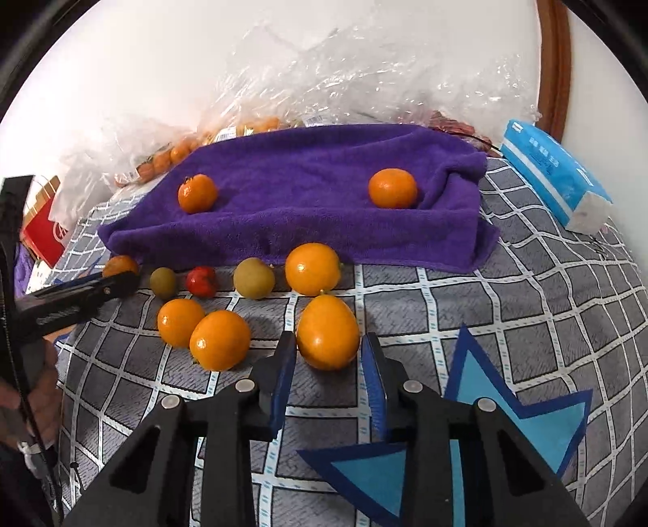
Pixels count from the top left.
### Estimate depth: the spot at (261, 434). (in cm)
Depth: 6.2 centimetres.

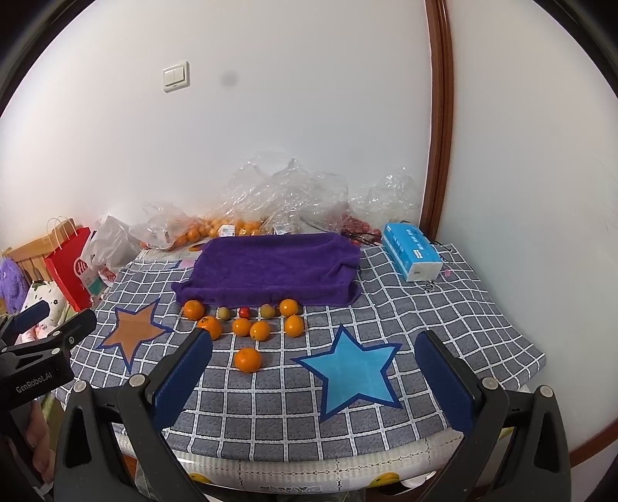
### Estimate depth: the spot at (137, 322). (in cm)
Depth: 39.0 centimetres.

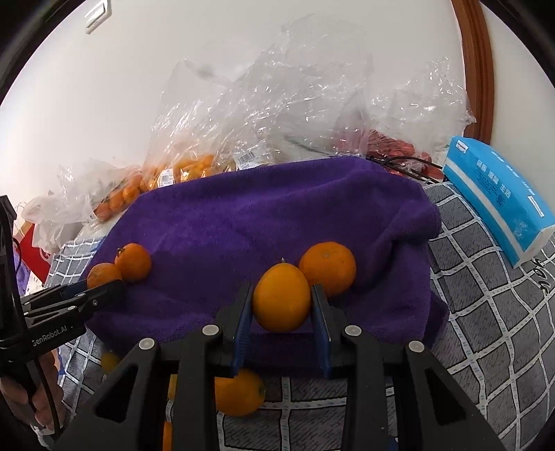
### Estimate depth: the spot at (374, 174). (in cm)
Depth: 18.3 centimetres.

